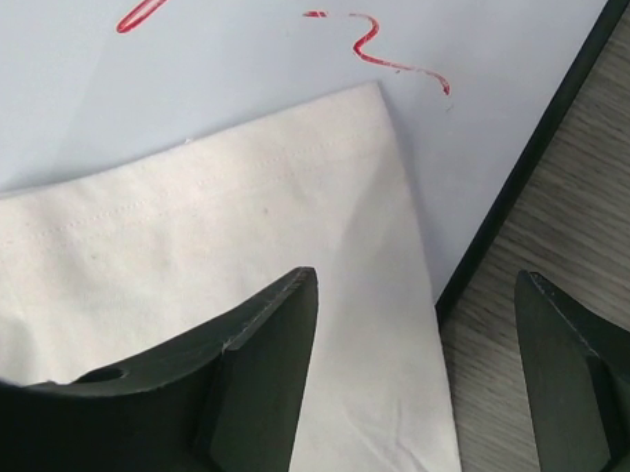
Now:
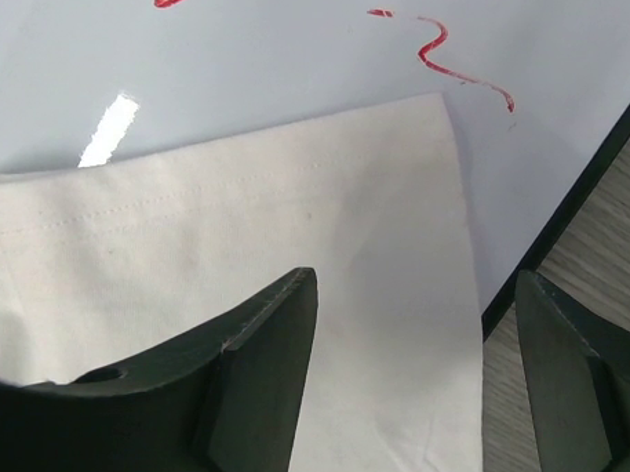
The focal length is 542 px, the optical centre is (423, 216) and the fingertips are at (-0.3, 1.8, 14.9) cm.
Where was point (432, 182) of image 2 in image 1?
[375, 169]
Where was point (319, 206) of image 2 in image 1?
[273, 201]
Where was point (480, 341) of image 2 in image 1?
[436, 322]
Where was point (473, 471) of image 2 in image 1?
[449, 456]
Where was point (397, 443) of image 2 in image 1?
[368, 428]
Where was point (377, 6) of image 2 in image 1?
[311, 8]
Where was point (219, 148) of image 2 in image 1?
[179, 154]
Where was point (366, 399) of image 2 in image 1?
[333, 384]
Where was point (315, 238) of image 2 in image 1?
[273, 231]
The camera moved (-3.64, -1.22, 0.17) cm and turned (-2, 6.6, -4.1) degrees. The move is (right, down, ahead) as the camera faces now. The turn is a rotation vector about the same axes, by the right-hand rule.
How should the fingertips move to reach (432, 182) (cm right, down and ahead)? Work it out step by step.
Match in image 1: (375, 169)
Lens distortion: small
Corrected for the turn = (375, 169) rotated by (2, -6.6, 4.1) degrees = (315, 143)
Disparity in x = 315 - 432 = -117 px
Pixels from centre = 315 - 423 = -108 px
Depth = (focal length × move right - pixels from centre × move ahead) / disparity = (542 × (-3.64) - (-108) × 0.17) / (-117) = (-1972.88 - (-18.36)) / (-117) = -1954.52 / (-117) = 16.7 cm
Right of the camera = (x - centre x) × depth / focal length = (432 - 423) × 16.7 / 542 = 0.3 cm
Down from the camera = (y - centre y) × depth / focal length = (182 - 216) × 16.7 / 542 = -1.0 cm
Offset = (right, down, depth) - fingertips = (0.3, -1.0, 16.7) - (-0.3, 1.8, 14.9) = (0.6, -2.8, 1.8) cm
Between the fingers? no
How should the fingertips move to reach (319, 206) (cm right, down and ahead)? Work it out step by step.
Match in image 1: (273, 201)
Lens distortion: small
Corrected for the turn = (273, 201) rotated by (2, -6.6, 4.1) degrees = (205, 168)
Disparity in x = 205 - 319 = -114 px
Pixels from centre = 205 - 423 = -218 px
Depth = (focal length × move right - pixels from centre × move ahead) / disparity = (542 × (-3.64) - (-218) × 0.17) / (-114) = (-1972.88 - (-37.06)) / (-114) = -1935.82 / (-114) = 17.0 cm
Right of the camera = (x - centre x) × depth / focal length = (319 - 423) × 17.0 / 542 = -3.3 cm
Down from the camera = (y - centre y) × depth / focal length = (206 - 216) × 17.0 / 542 = -0.3 cm
Offset = (right, down, depth) - fingertips = (-3.3, -0.3, 17.0) - (-0.3, 1.8, 14.9) = (-3.0, -2.1, 2.1) cm
Between the fingers? no
